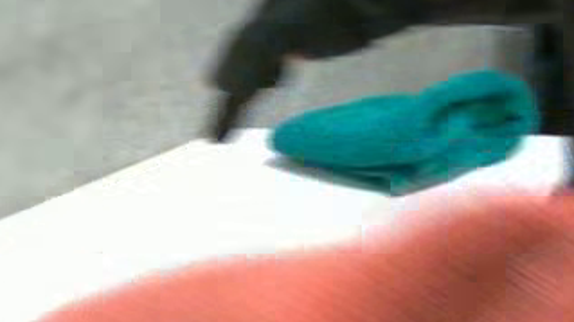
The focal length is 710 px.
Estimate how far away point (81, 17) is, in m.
0.833
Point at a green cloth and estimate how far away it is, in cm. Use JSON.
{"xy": [405, 128], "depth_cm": 60.0}
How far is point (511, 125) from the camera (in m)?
0.656
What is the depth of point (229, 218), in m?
0.626
